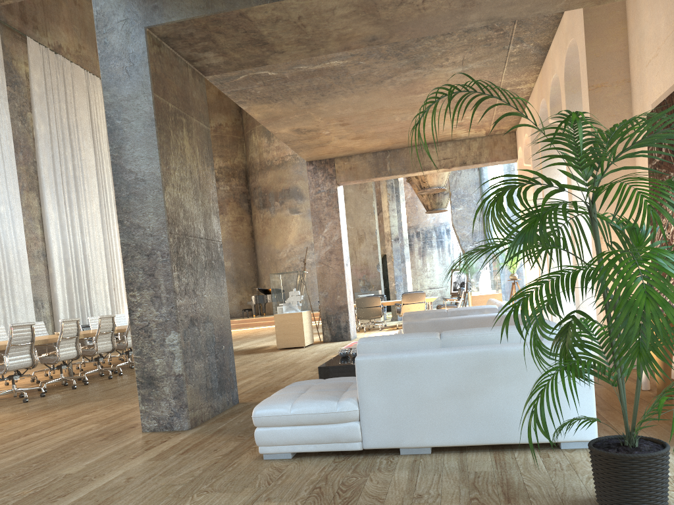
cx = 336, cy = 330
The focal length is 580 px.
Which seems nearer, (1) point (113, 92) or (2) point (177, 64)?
(1) point (113, 92)

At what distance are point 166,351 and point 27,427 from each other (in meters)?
1.95

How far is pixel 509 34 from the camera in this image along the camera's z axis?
6.78 meters

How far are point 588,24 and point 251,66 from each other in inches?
129

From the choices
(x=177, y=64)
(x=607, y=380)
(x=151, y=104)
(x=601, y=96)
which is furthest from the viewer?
(x=601, y=96)

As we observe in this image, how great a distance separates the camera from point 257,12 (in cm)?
452

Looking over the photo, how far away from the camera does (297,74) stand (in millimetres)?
7400

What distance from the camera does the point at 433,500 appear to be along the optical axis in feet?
8.92

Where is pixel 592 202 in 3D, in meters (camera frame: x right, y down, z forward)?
(1.04, -0.53, 2.36)

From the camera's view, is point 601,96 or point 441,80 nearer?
point 601,96

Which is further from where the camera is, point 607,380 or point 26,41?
point 26,41

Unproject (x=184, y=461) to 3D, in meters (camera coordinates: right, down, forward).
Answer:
(-1.01, 0.87, 3.82)

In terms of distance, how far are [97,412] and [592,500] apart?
5115mm

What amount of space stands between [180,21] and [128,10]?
18.0 inches

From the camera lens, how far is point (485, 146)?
1147cm

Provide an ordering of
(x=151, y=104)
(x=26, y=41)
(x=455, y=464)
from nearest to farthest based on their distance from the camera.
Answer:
1. (x=455, y=464)
2. (x=151, y=104)
3. (x=26, y=41)

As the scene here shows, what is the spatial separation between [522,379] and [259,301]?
72.8ft

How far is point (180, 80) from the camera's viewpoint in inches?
203

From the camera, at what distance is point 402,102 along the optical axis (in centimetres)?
889

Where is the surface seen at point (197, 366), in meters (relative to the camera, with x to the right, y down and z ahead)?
(-1.21, 0.31, 5.04)

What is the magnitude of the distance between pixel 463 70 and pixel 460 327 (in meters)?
3.69

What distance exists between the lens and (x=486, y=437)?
3.39 metres

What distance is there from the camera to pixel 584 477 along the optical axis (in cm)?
283
